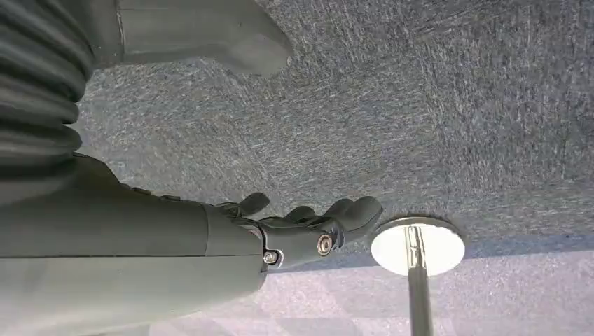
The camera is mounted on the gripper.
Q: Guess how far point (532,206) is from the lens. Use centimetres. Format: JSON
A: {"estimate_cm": 83.7}
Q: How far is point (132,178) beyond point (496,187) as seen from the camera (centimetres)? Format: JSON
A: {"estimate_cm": 23.6}
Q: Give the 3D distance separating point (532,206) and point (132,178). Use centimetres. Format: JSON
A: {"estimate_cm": 125.1}
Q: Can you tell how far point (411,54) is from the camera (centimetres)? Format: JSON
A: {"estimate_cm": 62.4}
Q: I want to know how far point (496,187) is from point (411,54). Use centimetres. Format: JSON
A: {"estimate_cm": 45.8}
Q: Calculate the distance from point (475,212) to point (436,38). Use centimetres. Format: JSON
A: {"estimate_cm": 54.1}
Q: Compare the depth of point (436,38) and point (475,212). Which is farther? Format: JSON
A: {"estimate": "point (475,212)"}
